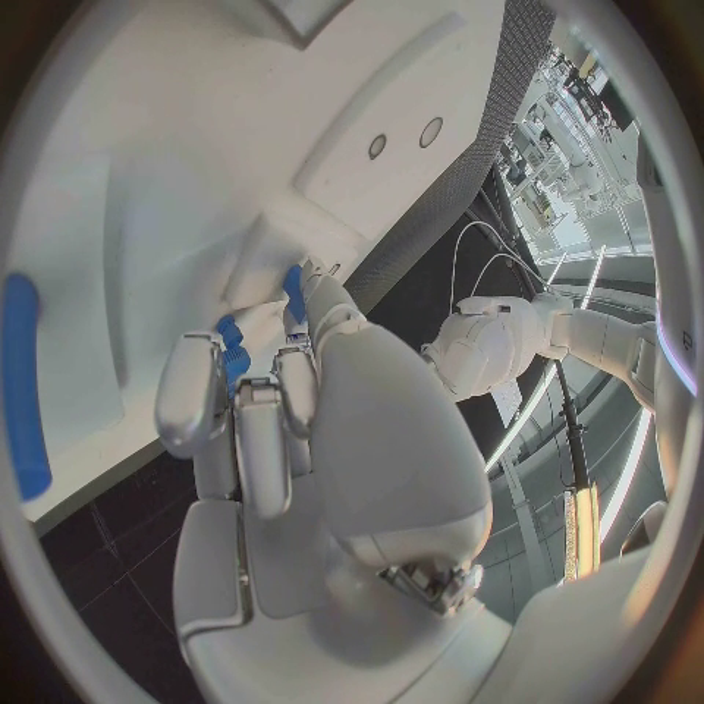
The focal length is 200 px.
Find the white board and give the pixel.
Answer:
[176, 176]

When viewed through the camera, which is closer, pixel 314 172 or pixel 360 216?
pixel 314 172

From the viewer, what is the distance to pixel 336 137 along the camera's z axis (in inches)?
2.67

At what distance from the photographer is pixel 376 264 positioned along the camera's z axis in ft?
1.012

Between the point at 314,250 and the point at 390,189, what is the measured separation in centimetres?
7.1

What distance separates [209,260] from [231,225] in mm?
18

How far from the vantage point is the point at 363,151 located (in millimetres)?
82

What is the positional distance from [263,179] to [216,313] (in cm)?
7.5

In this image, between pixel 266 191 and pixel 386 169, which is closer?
pixel 266 191

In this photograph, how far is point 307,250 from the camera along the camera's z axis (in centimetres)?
12.6

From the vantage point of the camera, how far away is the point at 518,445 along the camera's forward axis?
231.7cm

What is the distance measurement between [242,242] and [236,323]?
68 millimetres

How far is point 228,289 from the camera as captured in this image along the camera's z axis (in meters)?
0.101

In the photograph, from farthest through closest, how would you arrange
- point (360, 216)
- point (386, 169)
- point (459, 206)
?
point (459, 206), point (360, 216), point (386, 169)

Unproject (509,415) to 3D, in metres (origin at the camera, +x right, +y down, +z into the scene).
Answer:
(1.008, 0.319, 0.949)

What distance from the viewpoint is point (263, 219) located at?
84 mm

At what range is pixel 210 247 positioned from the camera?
0.072 metres

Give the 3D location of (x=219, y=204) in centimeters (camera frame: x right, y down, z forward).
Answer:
(-5.0, -4.7, 6.1)
